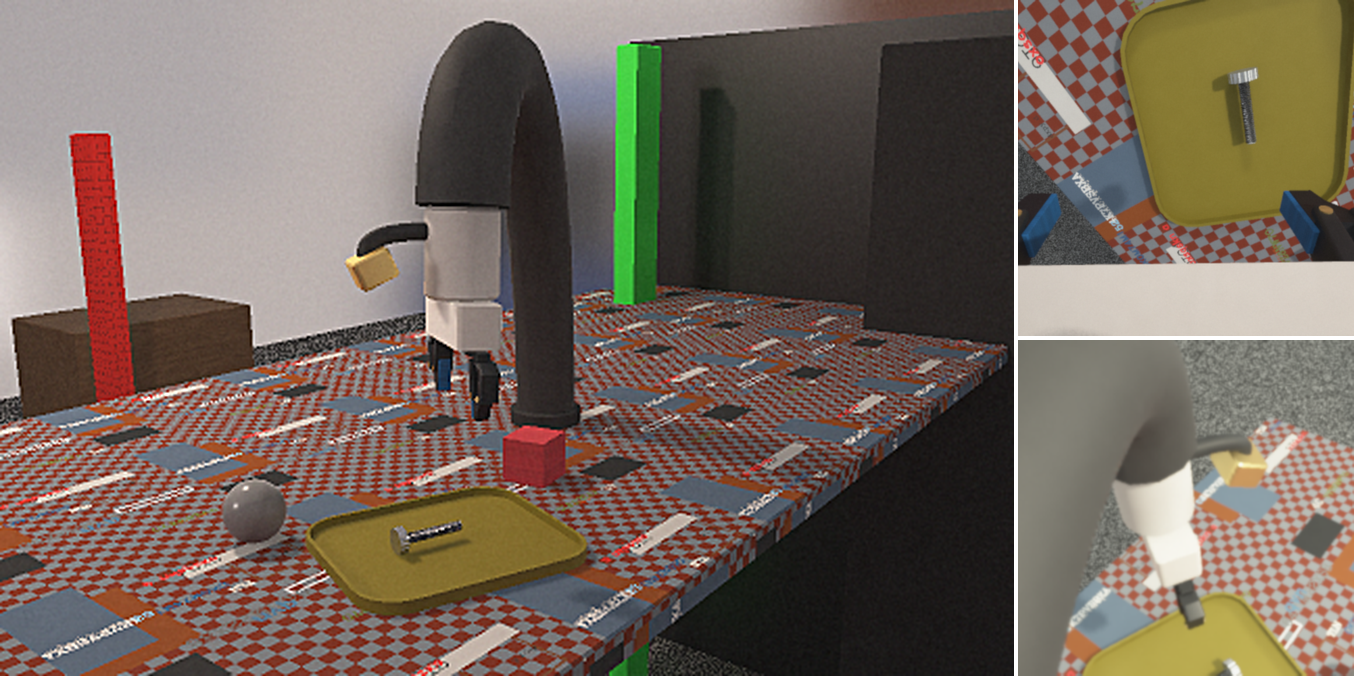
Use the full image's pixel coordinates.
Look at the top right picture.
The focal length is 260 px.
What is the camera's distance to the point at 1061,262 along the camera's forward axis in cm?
152.3

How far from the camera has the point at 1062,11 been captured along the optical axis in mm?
211

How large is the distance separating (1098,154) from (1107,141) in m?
0.018

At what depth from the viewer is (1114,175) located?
272 millimetres

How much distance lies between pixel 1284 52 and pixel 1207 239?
20.5 centimetres

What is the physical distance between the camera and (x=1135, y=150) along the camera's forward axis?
261mm

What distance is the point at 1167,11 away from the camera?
211mm

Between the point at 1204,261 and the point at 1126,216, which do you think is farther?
the point at 1204,261

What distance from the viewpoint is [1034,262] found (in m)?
1.523

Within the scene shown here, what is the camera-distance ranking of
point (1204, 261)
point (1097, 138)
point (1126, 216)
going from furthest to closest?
1. point (1204, 261)
2. point (1126, 216)
3. point (1097, 138)

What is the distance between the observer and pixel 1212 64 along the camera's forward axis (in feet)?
0.748

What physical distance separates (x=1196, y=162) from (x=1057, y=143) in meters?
0.140

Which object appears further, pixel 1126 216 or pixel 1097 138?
pixel 1126 216

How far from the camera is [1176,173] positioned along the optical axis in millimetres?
269

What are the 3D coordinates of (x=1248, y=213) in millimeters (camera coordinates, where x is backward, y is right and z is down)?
(-288, 67, 50)

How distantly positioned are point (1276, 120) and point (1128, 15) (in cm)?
15.8

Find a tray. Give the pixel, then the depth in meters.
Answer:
(1207, 111), 0.244 meters

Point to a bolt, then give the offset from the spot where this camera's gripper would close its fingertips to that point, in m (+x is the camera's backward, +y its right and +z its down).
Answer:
(1245, 99), offset (-0.112, 0.057, -0.073)

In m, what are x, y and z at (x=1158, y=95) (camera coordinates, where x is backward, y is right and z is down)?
(-0.237, -0.025, -0.066)
